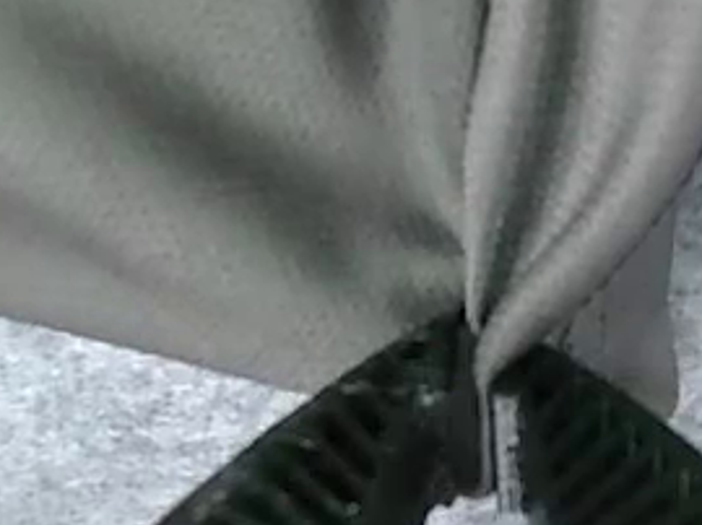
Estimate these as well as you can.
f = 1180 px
Where along the depth axis is point x=373, y=107, counting from the camera?
~0.136 metres

Is point x=633, y=469 farther from the camera than point x=648, y=250? Yes or no?
no

Tell me which of point x=466, y=92 and point x=120, y=336 sits nearer to the lens.
point x=466, y=92

How far back from the lens is point x=516, y=100?
~0.123 metres

From this vantage point, how far off is point x=503, y=178?
~0.126 metres

